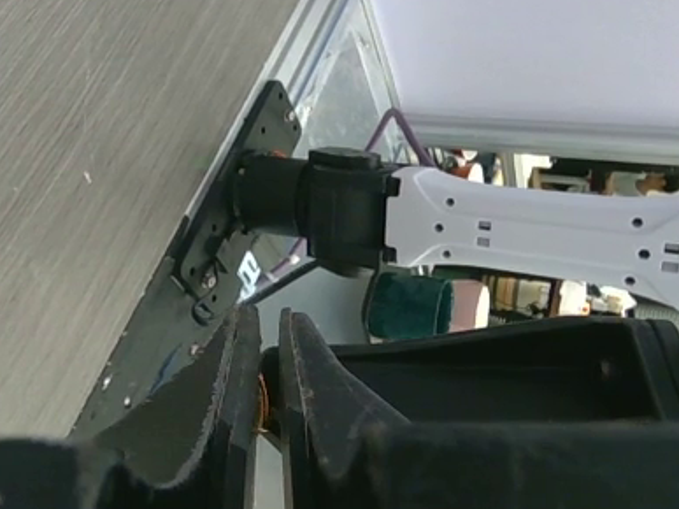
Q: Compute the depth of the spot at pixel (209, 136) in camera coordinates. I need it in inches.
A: 20.4 inches.
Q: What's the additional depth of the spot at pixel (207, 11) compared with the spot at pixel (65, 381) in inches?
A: 3.1 inches.
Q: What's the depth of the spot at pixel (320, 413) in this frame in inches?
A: 3.4 inches.
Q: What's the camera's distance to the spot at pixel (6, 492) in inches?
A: 1.2 inches.
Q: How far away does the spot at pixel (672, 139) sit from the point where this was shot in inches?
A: 31.4 inches.
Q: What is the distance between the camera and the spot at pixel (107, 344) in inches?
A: 17.6 inches.
